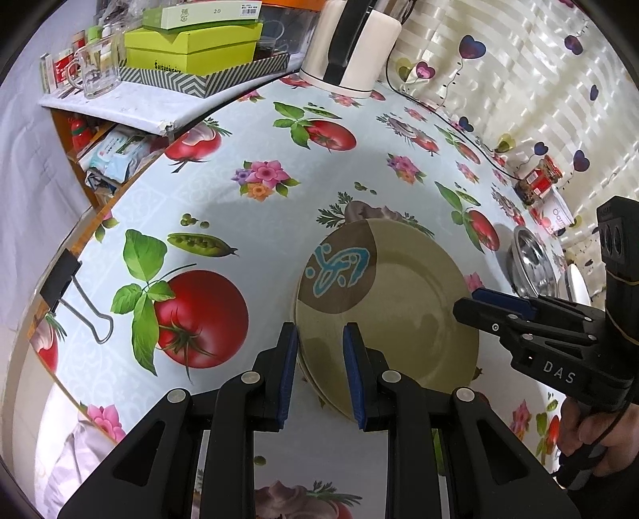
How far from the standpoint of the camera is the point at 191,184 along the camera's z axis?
0.616 ft

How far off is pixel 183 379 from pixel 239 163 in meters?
0.190

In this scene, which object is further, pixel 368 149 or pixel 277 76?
pixel 277 76

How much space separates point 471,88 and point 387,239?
0.531m

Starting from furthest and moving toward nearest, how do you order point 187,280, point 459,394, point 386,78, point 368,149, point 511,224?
point 386,78
point 511,224
point 368,149
point 187,280
point 459,394

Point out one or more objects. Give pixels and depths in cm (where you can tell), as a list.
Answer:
- white kettle (352, 48)
- olive plate (391, 288): 17.0 cm
- glass mug (95, 72)
- binder clip (76, 295)

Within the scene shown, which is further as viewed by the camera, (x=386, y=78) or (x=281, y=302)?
(x=386, y=78)

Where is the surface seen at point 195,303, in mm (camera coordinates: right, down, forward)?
(-82, 24, 149)

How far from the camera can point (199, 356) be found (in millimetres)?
135

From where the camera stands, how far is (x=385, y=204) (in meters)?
0.238

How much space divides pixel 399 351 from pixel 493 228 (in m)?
0.279

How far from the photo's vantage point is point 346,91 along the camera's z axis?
0.341m

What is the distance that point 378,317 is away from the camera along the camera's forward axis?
15.7 centimetres

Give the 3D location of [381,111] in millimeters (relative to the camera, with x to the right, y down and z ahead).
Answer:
(112, -276, 359)

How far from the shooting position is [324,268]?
149mm

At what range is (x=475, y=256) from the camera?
0.250m

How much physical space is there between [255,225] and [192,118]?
207mm

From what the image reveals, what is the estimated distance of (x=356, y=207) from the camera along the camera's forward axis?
22.5cm
